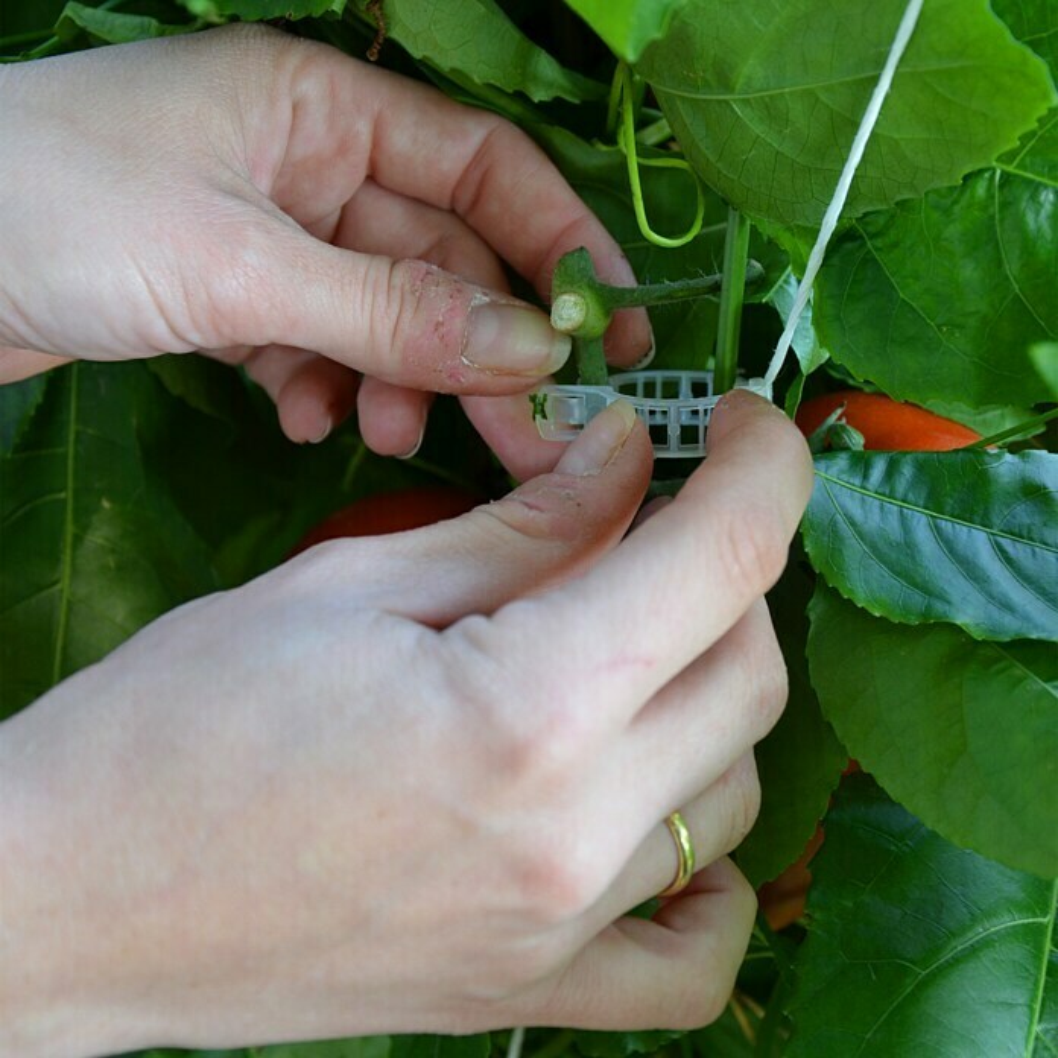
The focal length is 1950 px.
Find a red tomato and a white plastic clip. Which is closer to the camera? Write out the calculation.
Red tomato: pixel (886, 423), depth ≈ 40.8 cm
White plastic clip: pixel (652, 405), depth ≈ 36.3 cm
Comparison: 36.3 < 40.8
Answer: white plastic clip
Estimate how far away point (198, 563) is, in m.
0.501
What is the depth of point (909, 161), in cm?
32.2
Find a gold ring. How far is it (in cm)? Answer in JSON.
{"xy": [681, 853], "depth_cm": 34.6}
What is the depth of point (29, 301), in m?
0.380
